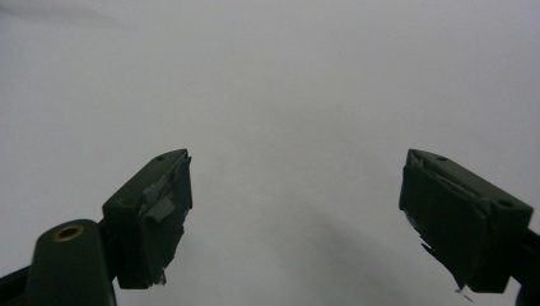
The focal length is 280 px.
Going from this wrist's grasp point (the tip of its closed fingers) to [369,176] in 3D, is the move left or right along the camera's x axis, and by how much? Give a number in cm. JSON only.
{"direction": "right", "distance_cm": 4.5}

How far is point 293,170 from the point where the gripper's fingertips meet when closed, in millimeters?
39

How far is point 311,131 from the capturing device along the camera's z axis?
0.165 m

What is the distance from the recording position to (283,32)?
22.1 cm

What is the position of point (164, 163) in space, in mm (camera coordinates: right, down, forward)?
(-32, 3, 85)

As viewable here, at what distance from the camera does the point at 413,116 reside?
0.553 feet

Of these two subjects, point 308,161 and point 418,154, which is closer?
point 418,154

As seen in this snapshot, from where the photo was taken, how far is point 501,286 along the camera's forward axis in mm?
67

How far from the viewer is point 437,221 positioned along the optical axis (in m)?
0.079

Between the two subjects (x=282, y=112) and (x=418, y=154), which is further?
(x=282, y=112)

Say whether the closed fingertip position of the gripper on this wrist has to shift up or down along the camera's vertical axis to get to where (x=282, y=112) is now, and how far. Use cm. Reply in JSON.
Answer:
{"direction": "up", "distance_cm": 3.1}

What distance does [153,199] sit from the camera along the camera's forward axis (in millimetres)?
72

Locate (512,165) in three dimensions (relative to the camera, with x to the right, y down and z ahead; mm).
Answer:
(131, 7, 148)

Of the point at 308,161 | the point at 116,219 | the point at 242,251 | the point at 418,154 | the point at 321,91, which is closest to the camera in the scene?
the point at 116,219

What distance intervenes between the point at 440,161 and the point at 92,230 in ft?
0.321

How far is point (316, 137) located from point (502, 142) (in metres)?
0.105

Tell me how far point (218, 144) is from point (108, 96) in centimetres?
9.1

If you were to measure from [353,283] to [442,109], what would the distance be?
0.122 m

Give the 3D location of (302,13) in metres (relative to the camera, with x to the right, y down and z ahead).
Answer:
(0.028, -0.119, 0.236)

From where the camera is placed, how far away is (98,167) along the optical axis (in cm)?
15.6

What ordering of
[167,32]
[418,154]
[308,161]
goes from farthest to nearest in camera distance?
[167,32] → [308,161] → [418,154]

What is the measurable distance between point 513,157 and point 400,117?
0.062 metres

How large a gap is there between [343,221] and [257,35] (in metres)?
0.160

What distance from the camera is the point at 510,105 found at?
0.560ft

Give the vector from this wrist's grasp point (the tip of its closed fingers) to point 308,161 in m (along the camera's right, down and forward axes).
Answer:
(0.013, -0.002, 0.041)

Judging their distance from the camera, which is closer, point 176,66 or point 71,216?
point 71,216

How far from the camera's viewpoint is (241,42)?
21.5cm
